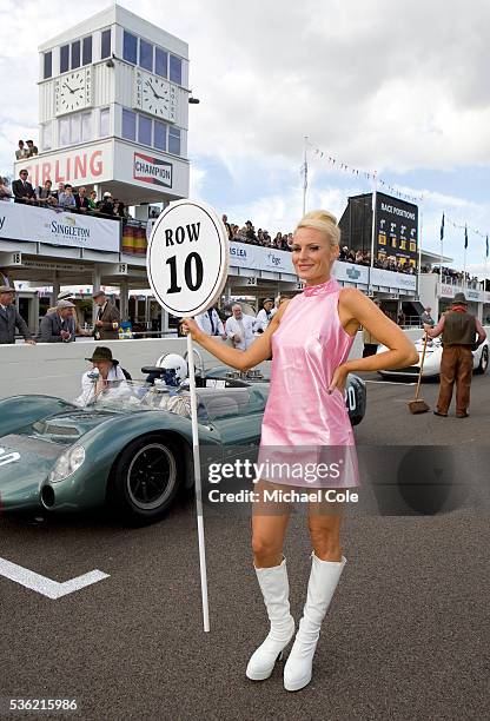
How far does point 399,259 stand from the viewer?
1515 inches

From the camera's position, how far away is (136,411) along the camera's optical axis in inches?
164

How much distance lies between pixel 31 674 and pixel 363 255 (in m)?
30.6

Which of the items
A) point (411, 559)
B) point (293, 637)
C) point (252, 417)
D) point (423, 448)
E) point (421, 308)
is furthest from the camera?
point (421, 308)

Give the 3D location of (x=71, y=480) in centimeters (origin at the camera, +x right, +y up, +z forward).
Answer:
(-99, -68, 336)

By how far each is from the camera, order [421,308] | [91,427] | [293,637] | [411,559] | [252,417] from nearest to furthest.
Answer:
[293,637] → [411,559] → [91,427] → [252,417] → [421,308]

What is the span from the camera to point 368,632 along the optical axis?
253 centimetres

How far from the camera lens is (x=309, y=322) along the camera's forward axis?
2.12m

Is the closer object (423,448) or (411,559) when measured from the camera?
(411,559)

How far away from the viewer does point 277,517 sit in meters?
2.13

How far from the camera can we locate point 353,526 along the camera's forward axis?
3775 millimetres

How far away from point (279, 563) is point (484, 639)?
100 cm

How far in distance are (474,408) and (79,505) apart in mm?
6722

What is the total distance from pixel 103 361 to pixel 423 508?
3.00 metres

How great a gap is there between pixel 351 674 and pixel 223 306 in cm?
1571

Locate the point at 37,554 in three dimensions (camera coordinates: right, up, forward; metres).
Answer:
(-1.18, -1.10, 3.37)

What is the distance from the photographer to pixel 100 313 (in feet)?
30.8

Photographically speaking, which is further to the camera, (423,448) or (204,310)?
(423,448)

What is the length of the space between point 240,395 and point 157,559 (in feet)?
6.15

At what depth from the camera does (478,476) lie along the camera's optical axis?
5.10 metres

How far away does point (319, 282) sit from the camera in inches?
86.1

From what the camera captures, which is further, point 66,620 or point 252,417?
point 252,417

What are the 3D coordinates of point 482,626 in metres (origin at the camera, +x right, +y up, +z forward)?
(1.03, -1.15, 2.57)
